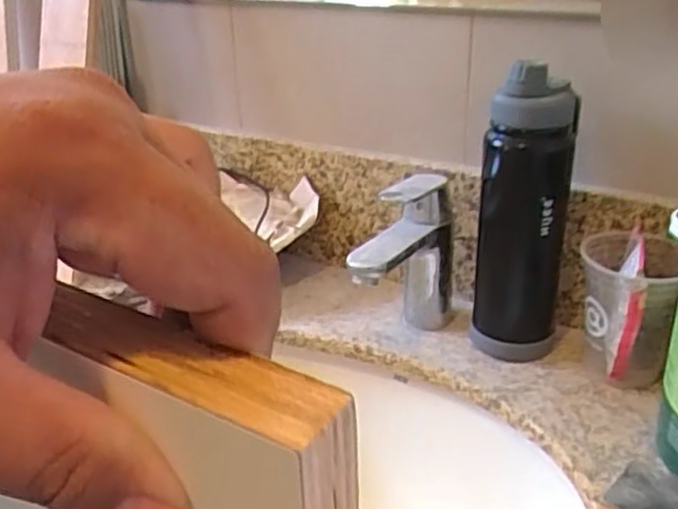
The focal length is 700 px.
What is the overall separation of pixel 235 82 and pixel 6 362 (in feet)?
3.02

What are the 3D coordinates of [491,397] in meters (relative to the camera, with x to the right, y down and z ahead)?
(0.137, 0.127, 0.624)

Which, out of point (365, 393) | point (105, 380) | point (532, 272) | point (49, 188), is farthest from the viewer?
point (365, 393)

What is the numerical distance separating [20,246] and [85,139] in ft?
0.08

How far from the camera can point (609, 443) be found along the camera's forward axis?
56.2 centimetres

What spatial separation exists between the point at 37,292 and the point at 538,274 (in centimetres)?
55.8

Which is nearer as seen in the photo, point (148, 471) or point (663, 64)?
point (148, 471)

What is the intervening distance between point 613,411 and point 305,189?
16.41 inches

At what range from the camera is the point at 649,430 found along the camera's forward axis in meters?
0.57

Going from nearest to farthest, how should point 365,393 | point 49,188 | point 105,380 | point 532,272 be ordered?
point 49,188
point 105,380
point 532,272
point 365,393

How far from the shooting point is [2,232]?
12.7 centimetres

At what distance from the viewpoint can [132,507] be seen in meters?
0.14

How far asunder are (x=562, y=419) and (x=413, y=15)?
41.4cm

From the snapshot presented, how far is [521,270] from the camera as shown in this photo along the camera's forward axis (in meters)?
0.65

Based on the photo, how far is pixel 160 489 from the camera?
0.478 feet

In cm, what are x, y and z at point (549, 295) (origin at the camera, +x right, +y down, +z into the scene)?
(19.4, 3.7, 64.1)

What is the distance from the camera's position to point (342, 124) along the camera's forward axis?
999 millimetres

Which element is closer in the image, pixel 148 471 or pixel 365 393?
pixel 148 471

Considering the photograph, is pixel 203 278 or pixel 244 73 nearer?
pixel 203 278

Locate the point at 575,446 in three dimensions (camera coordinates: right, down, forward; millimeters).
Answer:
(190, 154, 562)

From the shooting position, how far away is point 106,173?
13.2cm

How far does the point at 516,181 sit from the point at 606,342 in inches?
6.44

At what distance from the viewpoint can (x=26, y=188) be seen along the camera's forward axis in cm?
12.7
